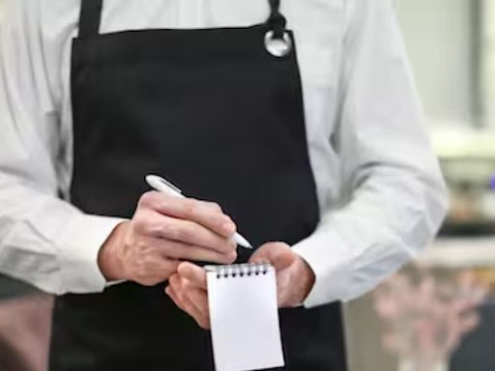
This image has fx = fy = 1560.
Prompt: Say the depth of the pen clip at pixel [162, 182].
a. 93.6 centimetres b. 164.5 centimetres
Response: b

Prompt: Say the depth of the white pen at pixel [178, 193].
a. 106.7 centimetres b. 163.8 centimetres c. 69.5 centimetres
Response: b

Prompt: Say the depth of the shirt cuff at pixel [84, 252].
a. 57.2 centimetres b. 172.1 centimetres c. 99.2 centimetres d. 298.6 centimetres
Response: b

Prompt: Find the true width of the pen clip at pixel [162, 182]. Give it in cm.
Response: 0.5 centimetres

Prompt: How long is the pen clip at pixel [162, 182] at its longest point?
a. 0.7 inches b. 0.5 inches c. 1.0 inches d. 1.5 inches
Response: d

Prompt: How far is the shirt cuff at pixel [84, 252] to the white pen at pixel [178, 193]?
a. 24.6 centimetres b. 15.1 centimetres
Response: b

